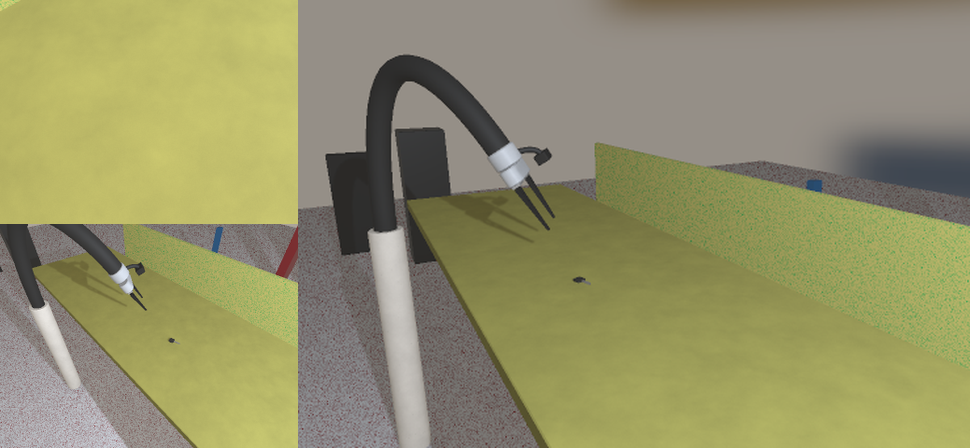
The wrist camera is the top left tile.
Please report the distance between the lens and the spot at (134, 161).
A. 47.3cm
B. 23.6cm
B
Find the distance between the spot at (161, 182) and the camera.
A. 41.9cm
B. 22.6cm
B
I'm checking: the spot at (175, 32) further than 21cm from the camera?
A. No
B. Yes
B
